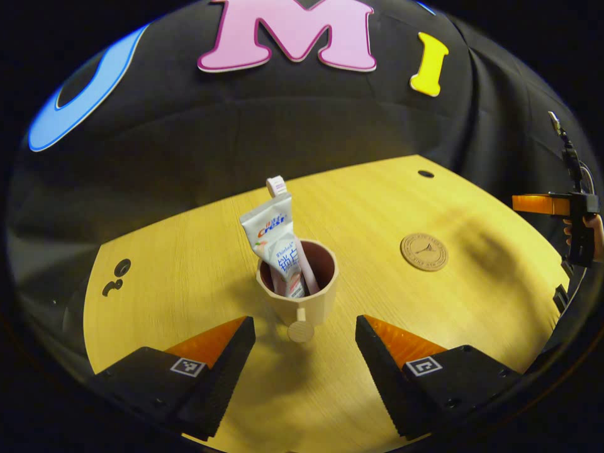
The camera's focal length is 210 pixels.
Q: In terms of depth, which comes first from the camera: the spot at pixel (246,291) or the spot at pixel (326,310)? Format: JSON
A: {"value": "spot at pixel (326,310)"}
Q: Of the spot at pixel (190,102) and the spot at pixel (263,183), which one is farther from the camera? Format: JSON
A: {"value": "spot at pixel (263,183)"}
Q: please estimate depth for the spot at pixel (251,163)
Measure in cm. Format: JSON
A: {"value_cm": 39.8}
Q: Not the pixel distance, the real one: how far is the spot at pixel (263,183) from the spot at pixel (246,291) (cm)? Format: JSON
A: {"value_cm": 29.1}
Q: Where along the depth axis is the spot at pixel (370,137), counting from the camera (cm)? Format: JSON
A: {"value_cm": 46.7}
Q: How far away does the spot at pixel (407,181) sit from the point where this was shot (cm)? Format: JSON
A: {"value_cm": 50.4}
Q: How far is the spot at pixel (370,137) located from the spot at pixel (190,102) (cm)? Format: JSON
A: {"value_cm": 43.8}
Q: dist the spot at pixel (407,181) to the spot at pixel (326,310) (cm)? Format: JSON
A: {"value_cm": 47.9}
